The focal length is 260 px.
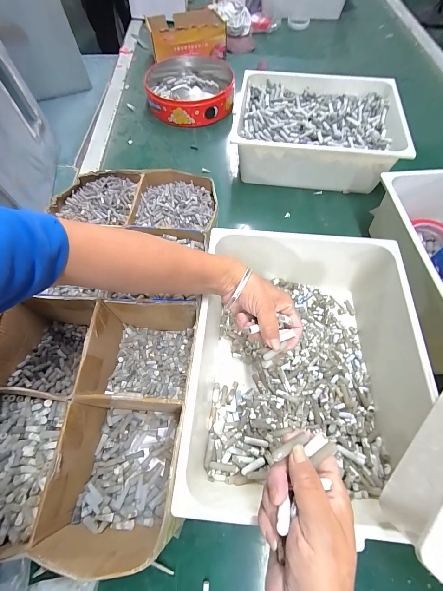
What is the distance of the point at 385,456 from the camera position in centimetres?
34.4

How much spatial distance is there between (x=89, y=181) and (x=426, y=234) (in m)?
0.655

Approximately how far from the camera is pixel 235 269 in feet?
1.059

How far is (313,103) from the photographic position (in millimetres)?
609

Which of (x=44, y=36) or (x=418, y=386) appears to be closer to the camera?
(x=418, y=386)

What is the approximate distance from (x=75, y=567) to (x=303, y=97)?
86.4 centimetres

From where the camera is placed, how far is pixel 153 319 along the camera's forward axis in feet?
1.326

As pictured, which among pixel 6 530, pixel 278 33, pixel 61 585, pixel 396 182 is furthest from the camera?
pixel 278 33

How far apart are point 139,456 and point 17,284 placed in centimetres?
27.7

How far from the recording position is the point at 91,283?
27.7 cm

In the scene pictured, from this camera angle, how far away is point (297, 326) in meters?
0.323

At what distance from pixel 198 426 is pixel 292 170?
53.2 centimetres

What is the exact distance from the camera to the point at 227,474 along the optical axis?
33.2 cm

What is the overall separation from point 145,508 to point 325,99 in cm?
83.2

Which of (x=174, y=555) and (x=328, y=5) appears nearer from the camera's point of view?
(x=174, y=555)

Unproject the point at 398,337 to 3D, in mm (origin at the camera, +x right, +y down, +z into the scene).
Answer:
(272, 65, 406)

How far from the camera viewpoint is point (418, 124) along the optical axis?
88.7cm

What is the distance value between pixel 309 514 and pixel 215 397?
23.0 cm

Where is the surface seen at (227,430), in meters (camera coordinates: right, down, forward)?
(0.009, 0.189, 0.371)

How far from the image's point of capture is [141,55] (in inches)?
34.28

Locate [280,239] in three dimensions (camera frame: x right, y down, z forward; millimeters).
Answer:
(93, -87, 412)

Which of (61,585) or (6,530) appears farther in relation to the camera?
(61,585)

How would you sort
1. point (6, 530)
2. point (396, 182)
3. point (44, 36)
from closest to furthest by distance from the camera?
point (6, 530), point (396, 182), point (44, 36)
